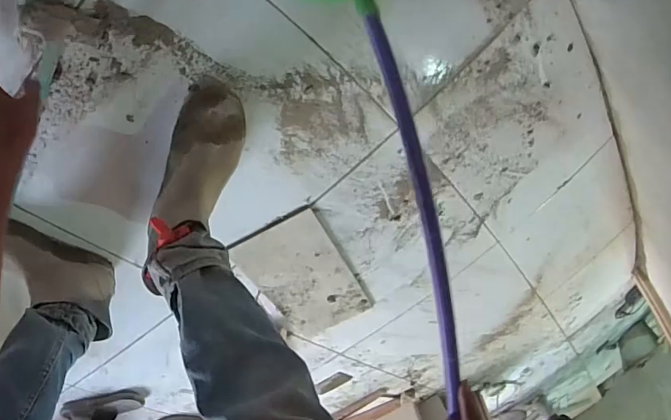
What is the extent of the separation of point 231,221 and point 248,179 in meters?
0.09

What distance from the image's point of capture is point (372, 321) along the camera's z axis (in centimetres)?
120.1

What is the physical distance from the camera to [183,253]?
1.915 feet

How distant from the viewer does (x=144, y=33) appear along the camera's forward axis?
550 millimetres

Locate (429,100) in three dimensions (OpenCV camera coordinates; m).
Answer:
(0.164, -0.173, 0.792)

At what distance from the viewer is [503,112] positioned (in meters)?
0.87

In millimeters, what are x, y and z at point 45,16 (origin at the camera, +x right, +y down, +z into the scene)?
(-313, -222, 446)

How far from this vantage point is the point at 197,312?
51.3 cm

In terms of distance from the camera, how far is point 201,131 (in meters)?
0.62

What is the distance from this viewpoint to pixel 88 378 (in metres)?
1.07

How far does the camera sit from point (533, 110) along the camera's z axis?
0.90 m

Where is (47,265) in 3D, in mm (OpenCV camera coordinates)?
(-471, 99, 707)

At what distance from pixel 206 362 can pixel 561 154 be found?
2.932ft

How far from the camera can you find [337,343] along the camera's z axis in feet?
4.07
